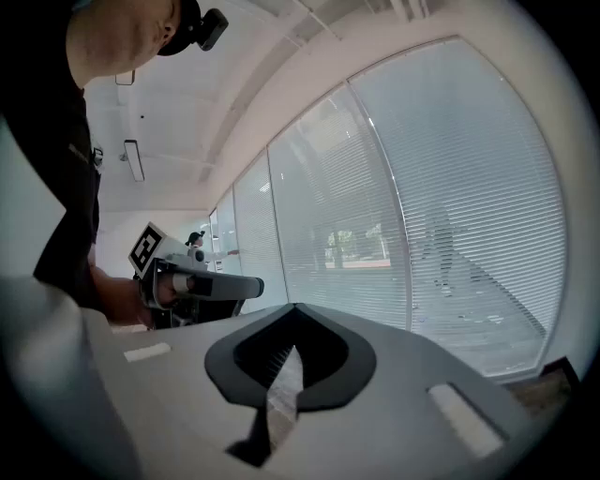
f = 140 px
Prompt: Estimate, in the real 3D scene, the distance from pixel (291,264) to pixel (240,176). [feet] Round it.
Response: 5 feet

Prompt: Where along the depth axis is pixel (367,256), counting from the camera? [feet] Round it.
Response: 3 feet

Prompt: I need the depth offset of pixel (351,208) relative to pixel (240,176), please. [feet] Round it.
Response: -3 feet

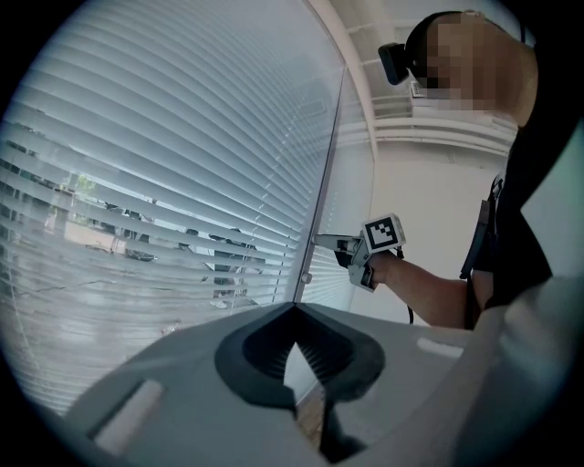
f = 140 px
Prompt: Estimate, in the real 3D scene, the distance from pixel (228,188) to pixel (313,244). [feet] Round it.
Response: 1 foot

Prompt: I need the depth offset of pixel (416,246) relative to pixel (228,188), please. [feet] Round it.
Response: 3 feet

